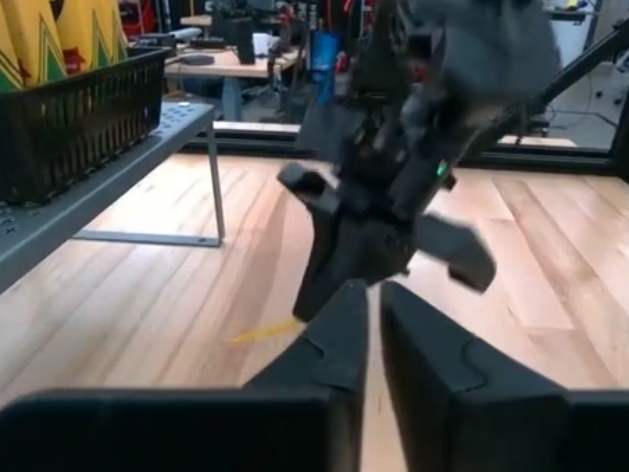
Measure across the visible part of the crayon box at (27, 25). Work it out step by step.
Actual span ≈ 2.1 cm
Endpoints: (10, 30), (53, 19)
Span in pixels = √((53 - 10)² + (30 - 19)²) = 44 px
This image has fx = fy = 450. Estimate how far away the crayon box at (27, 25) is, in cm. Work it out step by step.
Depth = focal length · actual span / span in pixels = 450 · 2.1 / 44 = 21.5 cm
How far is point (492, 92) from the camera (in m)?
0.234
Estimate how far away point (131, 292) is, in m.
0.375
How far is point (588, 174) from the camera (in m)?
0.650
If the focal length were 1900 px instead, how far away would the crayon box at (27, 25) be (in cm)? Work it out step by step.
Depth = focal length · actual span / span in pixels = 1900 · 2.1 / 44 = 90.7 cm
